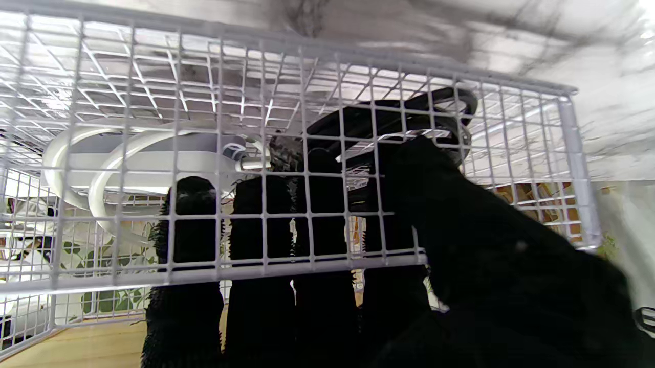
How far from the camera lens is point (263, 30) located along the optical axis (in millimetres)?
124

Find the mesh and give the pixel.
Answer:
(327, 153)

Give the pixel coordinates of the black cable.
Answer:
(388, 121)

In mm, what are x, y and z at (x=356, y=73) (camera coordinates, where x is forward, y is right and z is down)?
(152, 20, -62)

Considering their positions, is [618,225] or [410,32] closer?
[410,32]

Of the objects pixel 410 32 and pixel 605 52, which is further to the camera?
pixel 605 52

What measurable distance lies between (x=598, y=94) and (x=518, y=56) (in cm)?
11.2

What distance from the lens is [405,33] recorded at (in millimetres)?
132

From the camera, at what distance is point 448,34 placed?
13.4cm

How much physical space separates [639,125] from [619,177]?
1.459 ft

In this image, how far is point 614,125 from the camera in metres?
0.277

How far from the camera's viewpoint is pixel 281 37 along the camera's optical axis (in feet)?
0.412

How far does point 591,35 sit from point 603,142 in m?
0.284

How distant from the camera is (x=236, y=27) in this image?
4.73 inches

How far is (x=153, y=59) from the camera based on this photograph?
0.445 ft

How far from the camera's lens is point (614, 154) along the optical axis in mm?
395

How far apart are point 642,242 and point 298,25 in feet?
4.788

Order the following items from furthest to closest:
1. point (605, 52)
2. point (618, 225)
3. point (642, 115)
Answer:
point (618, 225) → point (642, 115) → point (605, 52)

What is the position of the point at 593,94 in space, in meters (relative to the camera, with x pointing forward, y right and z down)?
(0.205, 0.204, -0.069)
